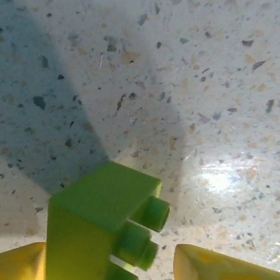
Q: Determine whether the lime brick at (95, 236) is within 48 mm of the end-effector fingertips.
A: Yes.
